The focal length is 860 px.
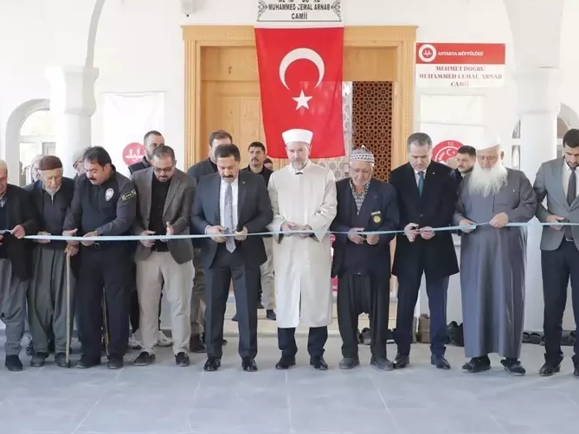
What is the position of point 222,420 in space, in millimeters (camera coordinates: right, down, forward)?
(-366, 1117, 4701)

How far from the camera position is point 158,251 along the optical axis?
20.0ft

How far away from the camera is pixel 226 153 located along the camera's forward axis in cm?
584

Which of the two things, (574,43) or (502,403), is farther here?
(574,43)

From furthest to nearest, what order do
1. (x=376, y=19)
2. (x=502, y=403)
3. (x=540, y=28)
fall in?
(x=376, y=19) > (x=540, y=28) > (x=502, y=403)

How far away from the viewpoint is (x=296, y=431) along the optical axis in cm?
450

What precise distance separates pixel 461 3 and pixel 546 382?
17.8 feet

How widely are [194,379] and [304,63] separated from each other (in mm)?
4815

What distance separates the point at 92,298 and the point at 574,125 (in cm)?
646

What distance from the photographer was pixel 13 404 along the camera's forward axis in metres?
5.02

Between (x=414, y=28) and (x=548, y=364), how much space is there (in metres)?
5.02

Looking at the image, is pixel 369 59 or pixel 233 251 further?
pixel 369 59

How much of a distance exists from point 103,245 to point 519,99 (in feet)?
12.6

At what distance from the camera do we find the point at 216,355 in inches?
235

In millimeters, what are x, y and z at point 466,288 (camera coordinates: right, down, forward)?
(1236, 498, 6025)

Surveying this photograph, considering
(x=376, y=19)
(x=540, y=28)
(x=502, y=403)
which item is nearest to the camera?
(x=502, y=403)

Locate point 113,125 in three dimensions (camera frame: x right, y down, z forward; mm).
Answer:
(-2037, -1058, 9899)

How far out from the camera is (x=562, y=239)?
5835 millimetres

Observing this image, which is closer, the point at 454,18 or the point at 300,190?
the point at 300,190

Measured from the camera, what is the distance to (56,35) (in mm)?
7384

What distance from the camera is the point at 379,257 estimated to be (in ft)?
19.6

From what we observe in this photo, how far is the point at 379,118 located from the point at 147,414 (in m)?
6.17

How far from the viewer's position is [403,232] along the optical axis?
19.6 ft
